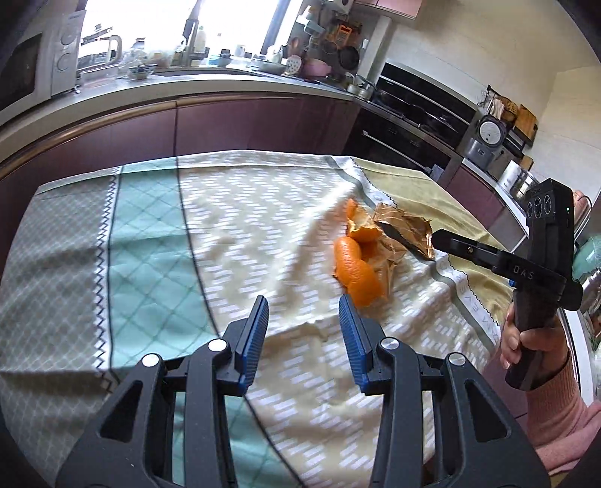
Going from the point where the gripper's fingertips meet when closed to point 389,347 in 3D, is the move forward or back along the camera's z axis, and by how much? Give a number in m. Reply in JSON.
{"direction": "back", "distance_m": 0.052}

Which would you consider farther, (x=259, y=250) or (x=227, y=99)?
(x=227, y=99)

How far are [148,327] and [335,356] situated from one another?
0.151 metres

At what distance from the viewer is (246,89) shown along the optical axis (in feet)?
2.148

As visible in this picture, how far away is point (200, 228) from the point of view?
22.9 centimetres

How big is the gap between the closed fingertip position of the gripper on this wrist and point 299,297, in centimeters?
7.8

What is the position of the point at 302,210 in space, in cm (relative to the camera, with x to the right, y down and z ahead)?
(-0.1, -4.4, 30.9)

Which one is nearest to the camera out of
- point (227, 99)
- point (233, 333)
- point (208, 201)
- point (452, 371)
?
point (452, 371)

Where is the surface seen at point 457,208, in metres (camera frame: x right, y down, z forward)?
(0.443, -0.098, 0.553)

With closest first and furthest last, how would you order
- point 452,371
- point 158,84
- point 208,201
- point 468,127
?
point 452,371 < point 208,201 < point 158,84 < point 468,127

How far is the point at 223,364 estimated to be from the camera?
0.240 ft

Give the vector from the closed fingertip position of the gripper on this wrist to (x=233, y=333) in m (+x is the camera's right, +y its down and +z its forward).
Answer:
(-0.030, 0.004, -0.040)

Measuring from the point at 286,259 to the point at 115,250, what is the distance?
0.577 feet

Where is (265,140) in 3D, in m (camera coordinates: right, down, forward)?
(-0.168, -0.454, 0.953)

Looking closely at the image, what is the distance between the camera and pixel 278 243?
0.250 metres

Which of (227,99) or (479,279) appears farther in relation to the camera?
(227,99)

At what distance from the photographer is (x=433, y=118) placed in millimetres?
1379

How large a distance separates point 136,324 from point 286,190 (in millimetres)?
261

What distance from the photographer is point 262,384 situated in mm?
141

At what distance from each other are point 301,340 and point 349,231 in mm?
151

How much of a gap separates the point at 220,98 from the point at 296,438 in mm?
796

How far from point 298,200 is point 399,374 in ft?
0.922

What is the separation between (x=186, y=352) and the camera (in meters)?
0.135

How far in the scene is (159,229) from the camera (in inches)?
8.15

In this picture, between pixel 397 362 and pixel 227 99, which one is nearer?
pixel 397 362

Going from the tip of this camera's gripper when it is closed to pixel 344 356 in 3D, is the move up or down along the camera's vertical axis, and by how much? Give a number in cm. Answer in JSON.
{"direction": "down", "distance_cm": 6.0}

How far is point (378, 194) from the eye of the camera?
0.424 metres
